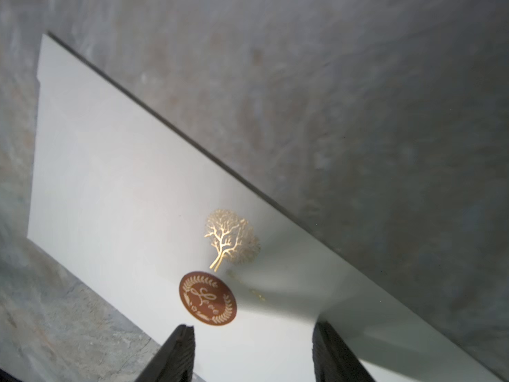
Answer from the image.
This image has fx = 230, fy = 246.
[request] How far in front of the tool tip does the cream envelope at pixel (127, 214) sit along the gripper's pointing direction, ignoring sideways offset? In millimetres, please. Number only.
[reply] 31
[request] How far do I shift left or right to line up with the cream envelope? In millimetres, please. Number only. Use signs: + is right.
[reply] -58
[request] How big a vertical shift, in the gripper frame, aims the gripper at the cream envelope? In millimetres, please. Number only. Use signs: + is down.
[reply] -36
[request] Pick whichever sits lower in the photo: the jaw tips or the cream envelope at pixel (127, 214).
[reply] the jaw tips
